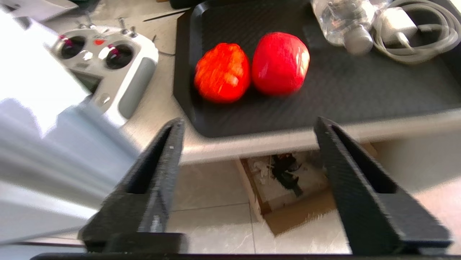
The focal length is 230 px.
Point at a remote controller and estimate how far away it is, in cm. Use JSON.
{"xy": [104, 65], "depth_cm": 37.9}
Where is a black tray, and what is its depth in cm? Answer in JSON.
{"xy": [360, 93], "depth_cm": 34.8}
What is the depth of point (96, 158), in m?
0.235
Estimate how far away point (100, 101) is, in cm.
35.1
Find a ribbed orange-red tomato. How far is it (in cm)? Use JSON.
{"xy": [222, 72], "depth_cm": 32.8}
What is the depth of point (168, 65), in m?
0.432
